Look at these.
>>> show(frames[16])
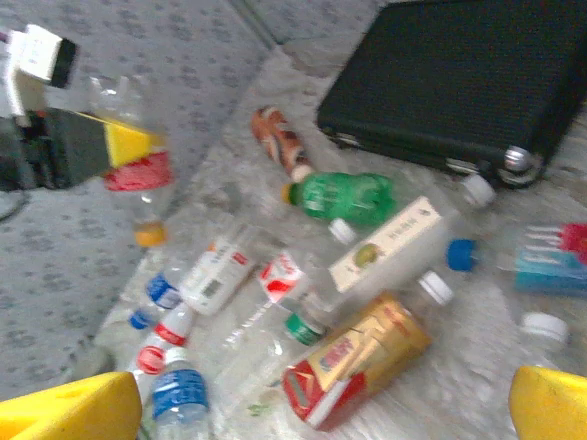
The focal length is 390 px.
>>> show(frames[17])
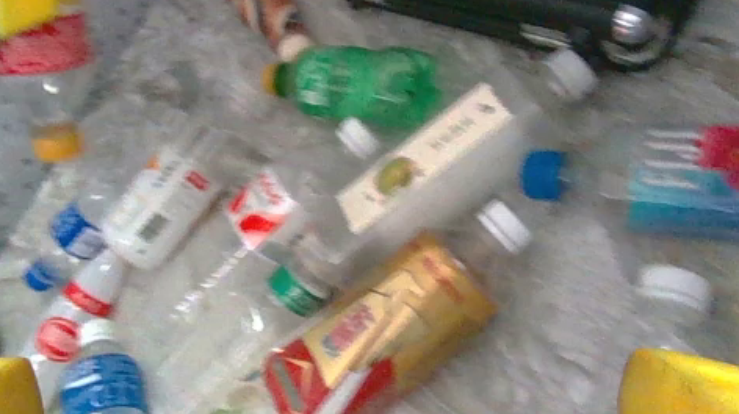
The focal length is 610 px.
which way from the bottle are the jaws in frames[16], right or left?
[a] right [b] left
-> [a]
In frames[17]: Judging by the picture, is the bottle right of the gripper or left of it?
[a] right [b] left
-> [b]
